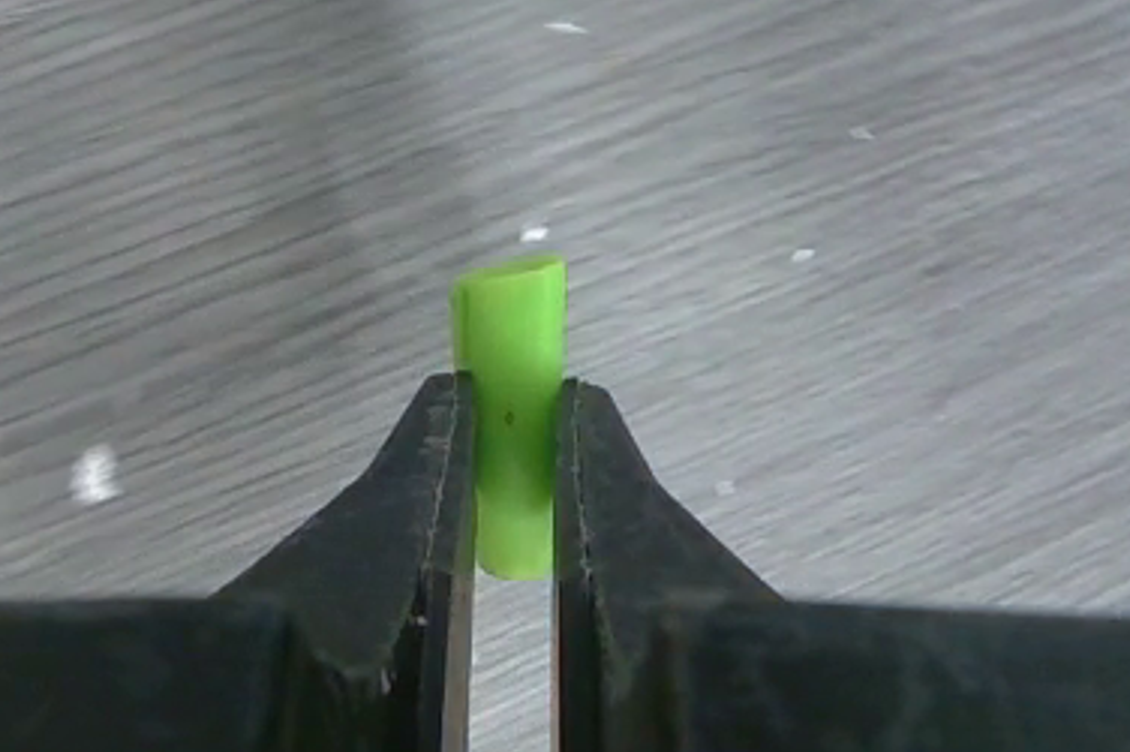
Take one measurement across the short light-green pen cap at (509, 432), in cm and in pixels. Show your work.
Actual size ≈ 4.0 cm
Opposite edges: (509, 263), (509, 579)
Size in pixels = 579 - 263 = 316 px
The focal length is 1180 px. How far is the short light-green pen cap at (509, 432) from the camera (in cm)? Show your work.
Distance = focal length × actual size / size in pixels = 1180 × 4.0 / 316 = 14.9 cm
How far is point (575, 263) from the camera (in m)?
0.198
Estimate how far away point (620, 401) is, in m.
0.206
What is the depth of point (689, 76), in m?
0.195
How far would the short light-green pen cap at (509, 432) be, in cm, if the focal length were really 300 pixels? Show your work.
Distance = focal length × actual size / size in pixels = 300 × 4.0 / 316 = 3.8 cm
